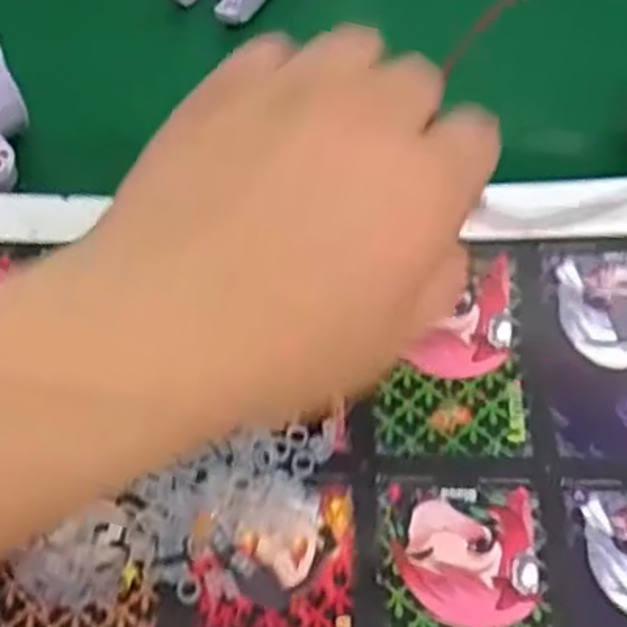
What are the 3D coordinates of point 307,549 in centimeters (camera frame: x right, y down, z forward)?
(-0.2, 8.4, 32.3)

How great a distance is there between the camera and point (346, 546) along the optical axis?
325 millimetres

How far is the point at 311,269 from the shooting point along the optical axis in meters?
0.21

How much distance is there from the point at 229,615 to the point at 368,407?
9.2 centimetres

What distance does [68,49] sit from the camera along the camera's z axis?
54.7cm

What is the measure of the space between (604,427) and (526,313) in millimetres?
51

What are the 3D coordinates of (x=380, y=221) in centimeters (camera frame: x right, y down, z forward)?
(1.5, -2.1, 21.1)

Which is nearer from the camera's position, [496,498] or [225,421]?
[225,421]

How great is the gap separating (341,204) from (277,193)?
0.049ft

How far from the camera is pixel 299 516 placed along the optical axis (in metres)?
0.33

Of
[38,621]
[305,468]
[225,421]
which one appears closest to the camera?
[225,421]

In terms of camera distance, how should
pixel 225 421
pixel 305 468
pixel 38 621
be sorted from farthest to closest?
pixel 305 468, pixel 38 621, pixel 225 421

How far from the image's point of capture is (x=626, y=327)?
0.36m

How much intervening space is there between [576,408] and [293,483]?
110 millimetres

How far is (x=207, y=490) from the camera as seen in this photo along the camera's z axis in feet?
1.07

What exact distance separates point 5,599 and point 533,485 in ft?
0.63

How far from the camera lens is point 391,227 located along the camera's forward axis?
21.3cm

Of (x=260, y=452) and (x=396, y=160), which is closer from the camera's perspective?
(x=396, y=160)

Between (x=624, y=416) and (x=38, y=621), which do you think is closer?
(x=38, y=621)

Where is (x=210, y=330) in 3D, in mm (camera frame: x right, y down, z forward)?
(-23, 4, 197)

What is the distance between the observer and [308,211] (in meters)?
0.20

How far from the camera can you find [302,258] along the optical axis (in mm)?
205

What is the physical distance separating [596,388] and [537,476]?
0.138ft
